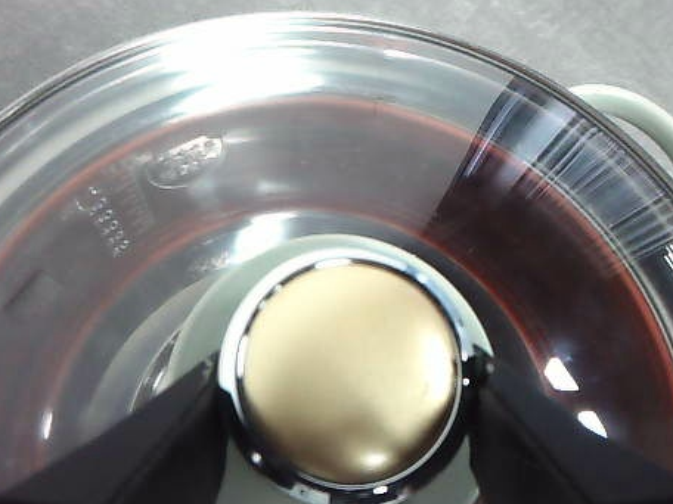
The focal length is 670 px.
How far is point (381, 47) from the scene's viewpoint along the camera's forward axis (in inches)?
8.62

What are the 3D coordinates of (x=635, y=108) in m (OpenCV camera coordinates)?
(0.108, -0.052, 0.241)

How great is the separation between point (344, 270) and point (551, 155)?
0.421ft

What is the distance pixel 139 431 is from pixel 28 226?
121 millimetres

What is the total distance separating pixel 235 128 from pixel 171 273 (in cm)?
5.2

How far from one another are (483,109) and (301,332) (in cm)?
13.6

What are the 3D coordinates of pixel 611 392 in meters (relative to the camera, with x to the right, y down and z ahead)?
(0.089, 0.045, 0.217)

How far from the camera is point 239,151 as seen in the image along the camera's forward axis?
0.220 meters

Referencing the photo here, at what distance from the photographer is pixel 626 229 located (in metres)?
0.212

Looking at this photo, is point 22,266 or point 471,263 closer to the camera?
point 22,266

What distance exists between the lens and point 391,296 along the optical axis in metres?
0.115

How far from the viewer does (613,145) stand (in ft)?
0.708

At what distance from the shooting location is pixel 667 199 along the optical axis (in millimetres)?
210

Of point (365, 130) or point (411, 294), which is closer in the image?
point (411, 294)

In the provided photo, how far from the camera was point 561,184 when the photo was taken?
21.8 centimetres

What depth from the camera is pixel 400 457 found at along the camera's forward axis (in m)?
0.107
